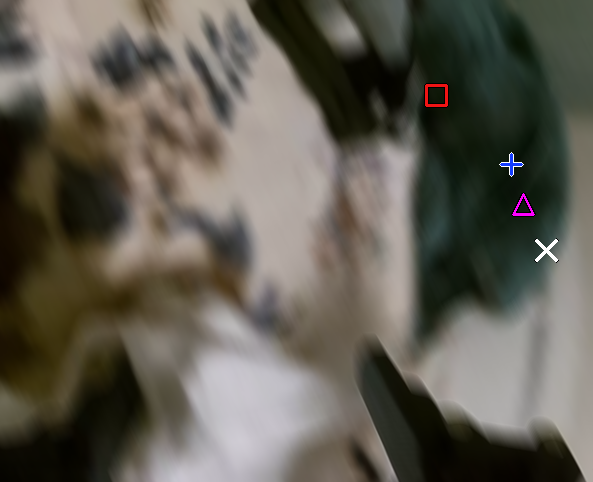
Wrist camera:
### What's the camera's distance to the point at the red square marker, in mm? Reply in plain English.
Somewhere near 603 mm.

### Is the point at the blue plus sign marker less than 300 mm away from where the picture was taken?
no

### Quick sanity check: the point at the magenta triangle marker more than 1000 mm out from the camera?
no

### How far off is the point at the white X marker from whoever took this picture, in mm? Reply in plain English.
It's 724 mm away.

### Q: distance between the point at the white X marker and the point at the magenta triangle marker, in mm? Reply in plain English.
About 161 mm.

